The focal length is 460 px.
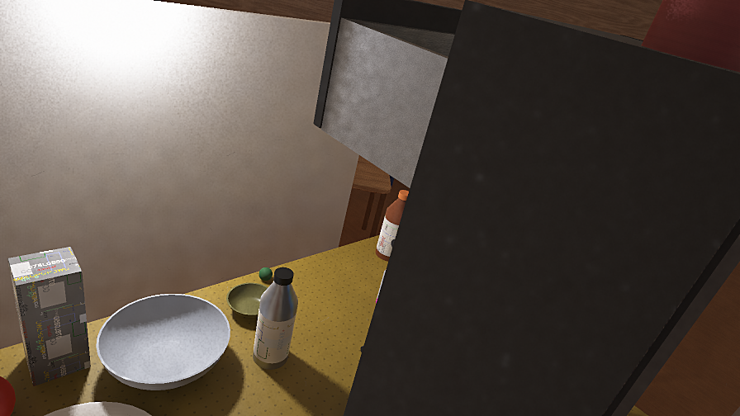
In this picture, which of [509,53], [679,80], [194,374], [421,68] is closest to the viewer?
[679,80]

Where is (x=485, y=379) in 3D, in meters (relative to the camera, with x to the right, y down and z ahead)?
(0.085, 0.126, 0.335)

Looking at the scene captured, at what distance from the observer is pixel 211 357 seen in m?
0.741

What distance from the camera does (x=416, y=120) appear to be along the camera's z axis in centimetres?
37.3

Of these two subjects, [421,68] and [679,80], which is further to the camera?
[421,68]

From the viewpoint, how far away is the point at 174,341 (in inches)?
30.41

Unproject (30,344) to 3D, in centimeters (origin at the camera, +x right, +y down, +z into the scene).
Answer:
(-46.0, 18.5, 61.9)

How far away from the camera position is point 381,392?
1.411 feet

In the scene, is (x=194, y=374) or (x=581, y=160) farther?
(x=194, y=374)

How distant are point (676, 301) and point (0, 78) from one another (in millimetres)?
907

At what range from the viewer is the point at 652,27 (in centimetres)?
27.0

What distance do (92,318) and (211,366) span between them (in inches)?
20.12

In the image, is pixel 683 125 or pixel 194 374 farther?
pixel 194 374

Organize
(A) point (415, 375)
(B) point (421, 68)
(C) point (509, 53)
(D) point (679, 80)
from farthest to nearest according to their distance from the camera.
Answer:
(A) point (415, 375), (B) point (421, 68), (C) point (509, 53), (D) point (679, 80)

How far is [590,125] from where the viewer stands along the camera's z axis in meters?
0.251

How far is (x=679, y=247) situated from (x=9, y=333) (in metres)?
1.137

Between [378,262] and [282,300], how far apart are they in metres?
0.440

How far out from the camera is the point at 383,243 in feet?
3.667

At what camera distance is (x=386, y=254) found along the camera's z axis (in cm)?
112.5

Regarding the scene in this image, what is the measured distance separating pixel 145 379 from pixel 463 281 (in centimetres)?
58.5

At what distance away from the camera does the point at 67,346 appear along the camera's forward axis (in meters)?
0.656

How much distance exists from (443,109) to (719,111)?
159 millimetres

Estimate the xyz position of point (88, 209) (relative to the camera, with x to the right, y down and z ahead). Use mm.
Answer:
(-554, 2, 898)
